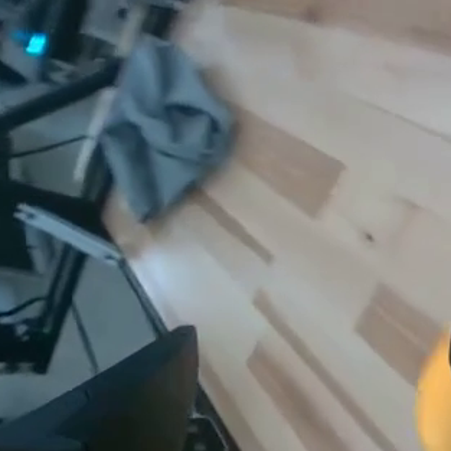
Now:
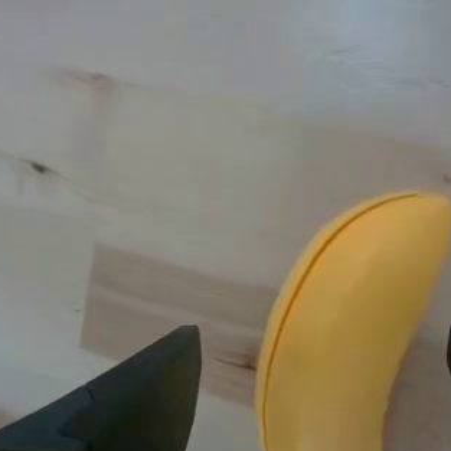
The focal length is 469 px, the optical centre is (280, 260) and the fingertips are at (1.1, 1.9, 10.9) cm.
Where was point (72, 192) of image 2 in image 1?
[380, 254]
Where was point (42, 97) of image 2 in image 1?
[384, 206]
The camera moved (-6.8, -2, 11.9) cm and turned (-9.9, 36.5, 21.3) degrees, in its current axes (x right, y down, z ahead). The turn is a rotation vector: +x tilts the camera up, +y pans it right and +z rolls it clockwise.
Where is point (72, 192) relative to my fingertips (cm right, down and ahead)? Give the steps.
In image 1: (380, 254)
Lens distortion: small
Without the rotation = (380, 254) rotated by (9.9, -36.5, -21.3) degrees = (45, 188)
Disparity in x = 45 - 72 = -27 px
Pixels from centre = 45 - 280 = -235 px
Depth = (focal length × move right - pixels from centre × move ahead) / disparity = (469 × (-6.8) - (-235) × 11.9) / (-27) = (-3189.2 - (-2796.5)) / (-27) = -392.7 / (-27) = 14.5 cm
Right of the camera = (x - centre x) × depth / focal length = (72 - 280) × 14.5 / 469 = -6.4 cm
Down from the camera = (y - centre y) × depth / focal length = (192 - 260) × 14.5 / 469 = -2.1 cm
Offset = (right, down, depth) - fingertips = (-6.4, -2.1, 14.5) - (1.1, 1.9, 10.9) = (-7.5, -4.0, 3.6) cm
Between the fingers? no
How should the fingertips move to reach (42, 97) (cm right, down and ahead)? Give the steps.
In image 1: (384, 206)
Lens distortion: small
Without the rotation = (384, 206) rotated by (9.9, -36.5, -21.3) degrees = (27, 135)
Disparity in y = 135 - 97 = 38 px
Pixels from centre = 135 - 260 = -125 px
Depth = (focal length × move down - pixels from centre × move ahead) / disparity = (469 × (-2) - (-125) × 11.9) / 38 = (-938 - (-1487.5)) / 38 = 549.5 / 38 = 14.5 cm
Right of the camera = (x - centre x) × depth / focal length = (42 - 280) × 14.5 / 469 = -7.4 cm
Down from the camera = (y - centre y) × depth / focal length = (97 - 260) × 14.5 / 469 = -5.0 cm
Offset = (right, down, depth) - fingertips = (-7.4, -5.0, 14.5) - (1.1, 1.9, 10.9) = (-8.5, -6.9, 3.6) cm
Between the fingers? no
